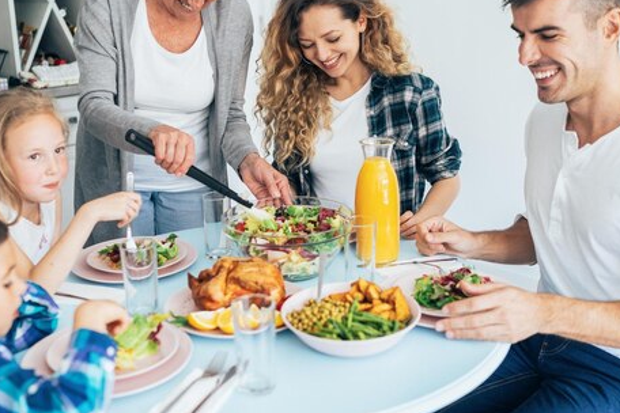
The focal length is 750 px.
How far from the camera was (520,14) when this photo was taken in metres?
1.56

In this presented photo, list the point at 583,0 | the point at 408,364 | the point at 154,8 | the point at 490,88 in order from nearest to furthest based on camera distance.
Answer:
the point at 408,364
the point at 583,0
the point at 154,8
the point at 490,88

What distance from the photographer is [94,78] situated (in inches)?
81.9

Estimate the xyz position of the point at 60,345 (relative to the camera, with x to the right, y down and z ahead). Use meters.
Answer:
(-0.42, 0.24, 1.26)

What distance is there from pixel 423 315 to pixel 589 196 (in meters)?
0.45

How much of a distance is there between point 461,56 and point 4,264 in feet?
8.95

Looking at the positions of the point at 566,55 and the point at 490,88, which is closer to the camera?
the point at 566,55

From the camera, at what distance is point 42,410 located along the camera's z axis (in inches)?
40.7

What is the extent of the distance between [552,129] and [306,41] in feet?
2.36

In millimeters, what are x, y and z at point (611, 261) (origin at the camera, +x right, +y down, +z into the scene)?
(608, 111, 1546)

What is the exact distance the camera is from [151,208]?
2.27 meters

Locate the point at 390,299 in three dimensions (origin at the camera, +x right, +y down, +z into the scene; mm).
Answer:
(145, 168, 1364)

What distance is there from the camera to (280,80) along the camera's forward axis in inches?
86.0

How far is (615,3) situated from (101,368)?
121 cm

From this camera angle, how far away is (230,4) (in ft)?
7.33

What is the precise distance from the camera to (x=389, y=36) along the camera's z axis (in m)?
2.15

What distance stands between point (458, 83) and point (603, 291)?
2088 millimetres

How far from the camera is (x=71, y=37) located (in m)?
3.50

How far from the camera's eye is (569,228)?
1.61 m

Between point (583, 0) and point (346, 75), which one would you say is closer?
point (583, 0)

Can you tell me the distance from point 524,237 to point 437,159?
0.44m

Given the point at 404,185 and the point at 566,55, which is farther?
the point at 404,185

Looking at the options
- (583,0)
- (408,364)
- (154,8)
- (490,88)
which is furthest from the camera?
(490,88)
